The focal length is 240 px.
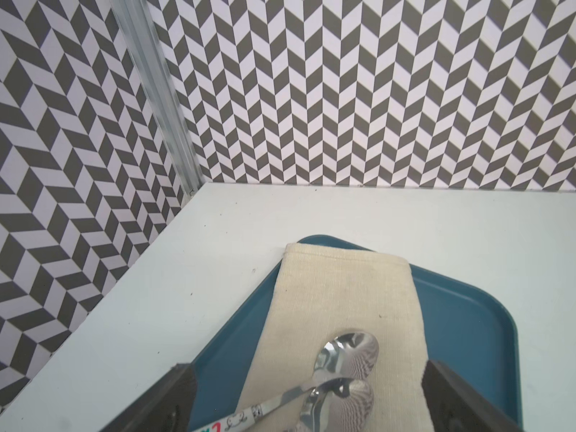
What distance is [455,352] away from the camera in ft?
0.65

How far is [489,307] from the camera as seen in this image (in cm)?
22.4

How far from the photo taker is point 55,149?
27.8 centimetres

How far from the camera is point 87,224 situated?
31.1 centimetres

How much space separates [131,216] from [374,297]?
0.36 metres

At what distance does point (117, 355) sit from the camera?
8.91 inches

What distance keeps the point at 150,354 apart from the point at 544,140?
0.57m

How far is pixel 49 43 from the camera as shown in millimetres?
268

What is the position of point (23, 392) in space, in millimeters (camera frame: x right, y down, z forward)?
(-232, 145, 208)

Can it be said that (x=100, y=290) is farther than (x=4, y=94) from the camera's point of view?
Yes

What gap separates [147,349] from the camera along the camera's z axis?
0.23 metres

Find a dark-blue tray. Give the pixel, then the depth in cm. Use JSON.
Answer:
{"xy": [473, 328], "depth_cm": 21.2}

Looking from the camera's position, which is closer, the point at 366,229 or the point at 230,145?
the point at 366,229

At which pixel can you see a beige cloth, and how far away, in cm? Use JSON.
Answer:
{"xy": [342, 292], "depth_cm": 23.3}

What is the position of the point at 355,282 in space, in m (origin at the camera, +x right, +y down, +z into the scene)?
(0.068, 0.063, 0.240)

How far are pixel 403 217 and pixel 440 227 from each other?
0.158 feet

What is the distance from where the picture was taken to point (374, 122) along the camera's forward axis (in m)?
0.38

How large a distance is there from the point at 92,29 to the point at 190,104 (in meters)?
0.14

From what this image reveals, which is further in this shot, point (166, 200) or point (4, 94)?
point (166, 200)
